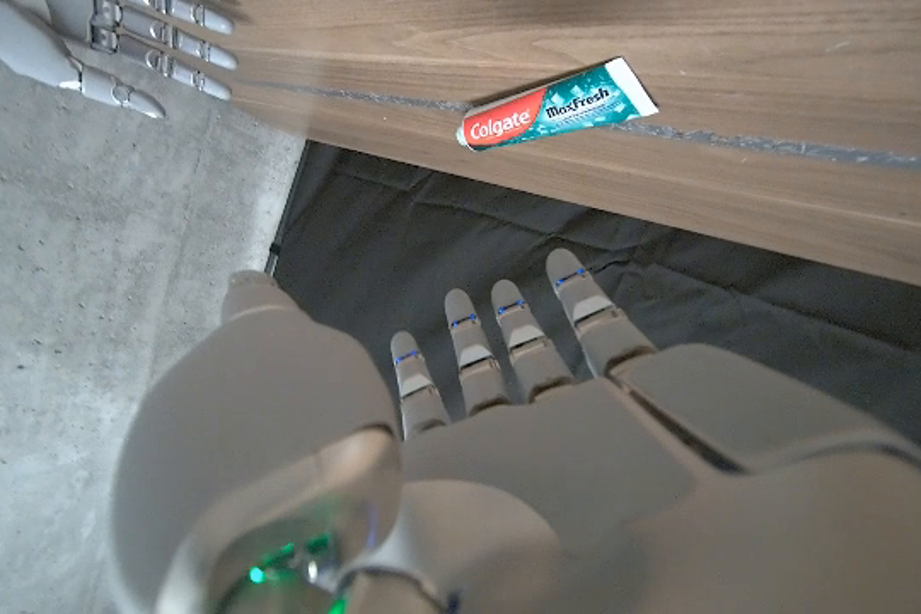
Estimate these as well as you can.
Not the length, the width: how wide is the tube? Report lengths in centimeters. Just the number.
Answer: 4.0
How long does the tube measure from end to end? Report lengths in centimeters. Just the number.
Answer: 16.0
